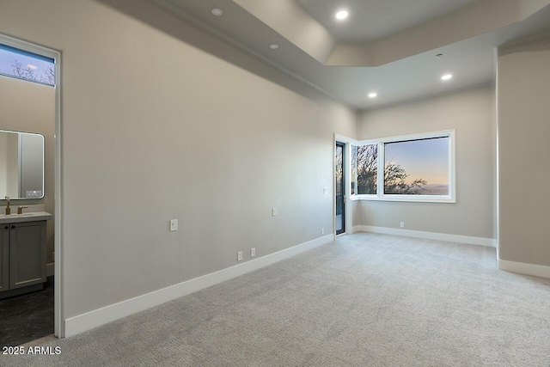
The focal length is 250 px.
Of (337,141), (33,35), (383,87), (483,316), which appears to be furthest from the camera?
(337,141)

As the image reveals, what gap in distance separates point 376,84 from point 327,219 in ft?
9.32

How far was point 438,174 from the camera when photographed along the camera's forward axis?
5684 mm

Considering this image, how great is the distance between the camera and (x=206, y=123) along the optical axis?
306 centimetres

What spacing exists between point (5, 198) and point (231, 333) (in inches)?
131

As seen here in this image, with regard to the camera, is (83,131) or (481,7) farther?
(481,7)

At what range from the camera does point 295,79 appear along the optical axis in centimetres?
446

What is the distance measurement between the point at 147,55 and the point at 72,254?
196cm

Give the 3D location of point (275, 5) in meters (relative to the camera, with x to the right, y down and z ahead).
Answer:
(0.01, -2.09, 2.97)

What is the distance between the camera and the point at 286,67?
4125 mm

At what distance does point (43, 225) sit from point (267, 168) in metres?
2.89

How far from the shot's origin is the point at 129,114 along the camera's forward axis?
241 cm

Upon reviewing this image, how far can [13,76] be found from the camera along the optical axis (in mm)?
3164

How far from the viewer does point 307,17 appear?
3365 mm

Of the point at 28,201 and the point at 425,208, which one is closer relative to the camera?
the point at 28,201

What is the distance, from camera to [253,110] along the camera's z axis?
12.0ft

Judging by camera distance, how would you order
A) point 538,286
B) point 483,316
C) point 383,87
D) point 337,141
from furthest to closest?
1. point 337,141
2. point 383,87
3. point 538,286
4. point 483,316

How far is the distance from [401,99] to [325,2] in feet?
11.4

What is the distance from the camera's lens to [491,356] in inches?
70.8

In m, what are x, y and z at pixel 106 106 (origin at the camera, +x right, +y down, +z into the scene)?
(-1.51, -0.69, 2.27)

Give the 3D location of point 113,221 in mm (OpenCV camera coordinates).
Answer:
(-1474, 344, 2305)

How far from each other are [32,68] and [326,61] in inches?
159
